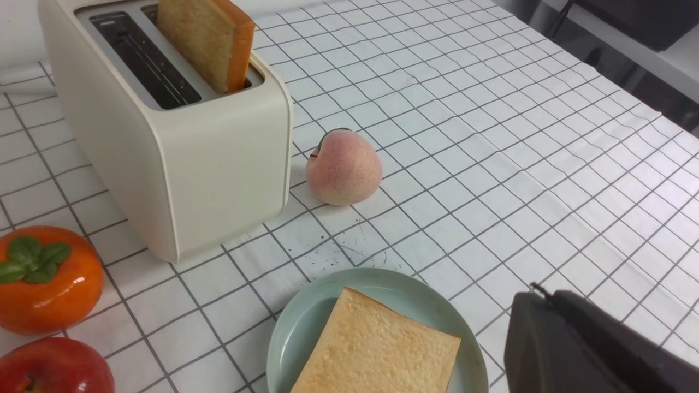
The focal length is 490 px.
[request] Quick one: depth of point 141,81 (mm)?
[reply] ~380 mm.
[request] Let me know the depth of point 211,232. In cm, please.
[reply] ~42.5 cm.
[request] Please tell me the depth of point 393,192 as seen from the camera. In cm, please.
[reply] ~58.4 cm.
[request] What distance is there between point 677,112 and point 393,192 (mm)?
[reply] ~807 mm.
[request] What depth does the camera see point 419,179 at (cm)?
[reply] ~61.0 cm.
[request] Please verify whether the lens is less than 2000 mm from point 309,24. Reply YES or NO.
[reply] YES.
